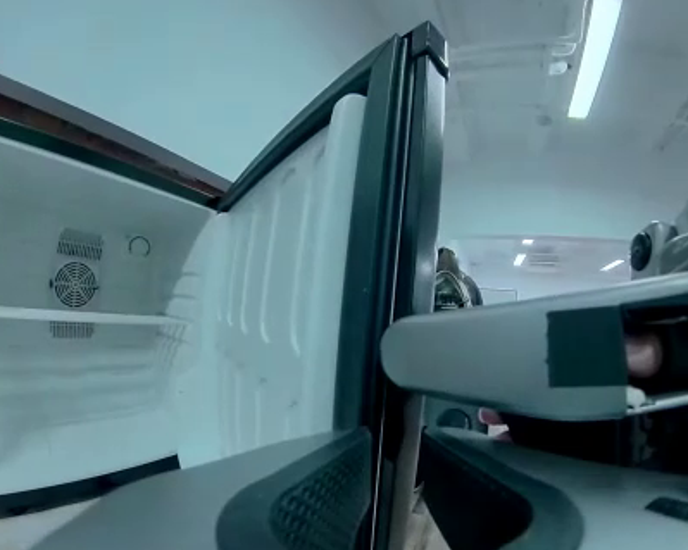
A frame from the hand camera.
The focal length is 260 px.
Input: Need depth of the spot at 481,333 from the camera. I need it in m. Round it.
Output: The depth is 0.06 m.
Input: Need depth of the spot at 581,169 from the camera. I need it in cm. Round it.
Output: Close to 209 cm.
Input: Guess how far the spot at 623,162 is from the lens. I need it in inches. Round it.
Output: Estimated at 72 in.
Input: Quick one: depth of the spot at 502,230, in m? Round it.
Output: Maybe 2.57 m.
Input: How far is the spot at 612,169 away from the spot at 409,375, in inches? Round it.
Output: roughly 144 in
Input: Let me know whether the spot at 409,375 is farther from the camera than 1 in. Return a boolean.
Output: True
